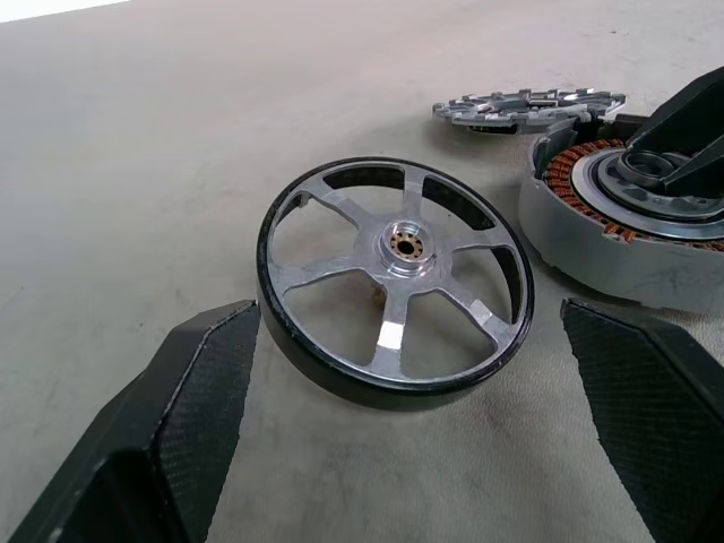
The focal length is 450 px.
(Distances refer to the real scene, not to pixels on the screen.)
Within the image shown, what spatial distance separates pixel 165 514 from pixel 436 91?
266mm

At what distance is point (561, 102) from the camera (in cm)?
20.2

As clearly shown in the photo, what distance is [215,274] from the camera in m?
0.160

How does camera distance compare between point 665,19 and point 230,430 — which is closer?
point 230,430

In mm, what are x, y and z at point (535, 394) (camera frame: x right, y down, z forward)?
(47, 32, 120)

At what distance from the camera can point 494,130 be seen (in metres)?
0.205

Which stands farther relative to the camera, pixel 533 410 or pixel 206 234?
pixel 206 234

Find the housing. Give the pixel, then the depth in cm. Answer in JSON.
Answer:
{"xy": [635, 215], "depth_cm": 13.7}

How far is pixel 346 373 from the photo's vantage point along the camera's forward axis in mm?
91

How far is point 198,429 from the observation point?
0.222 feet

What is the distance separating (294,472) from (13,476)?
70mm

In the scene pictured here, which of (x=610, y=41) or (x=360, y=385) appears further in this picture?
(x=610, y=41)

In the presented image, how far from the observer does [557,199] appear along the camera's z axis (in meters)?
0.144

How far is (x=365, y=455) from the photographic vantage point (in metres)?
0.110

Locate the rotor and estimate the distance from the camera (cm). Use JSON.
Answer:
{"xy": [396, 278], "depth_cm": 10.8}

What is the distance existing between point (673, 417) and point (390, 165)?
0.320ft

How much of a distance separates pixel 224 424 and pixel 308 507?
0.034 meters

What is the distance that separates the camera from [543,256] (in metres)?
0.157

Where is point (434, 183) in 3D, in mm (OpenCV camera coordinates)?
(22, -29, 139)
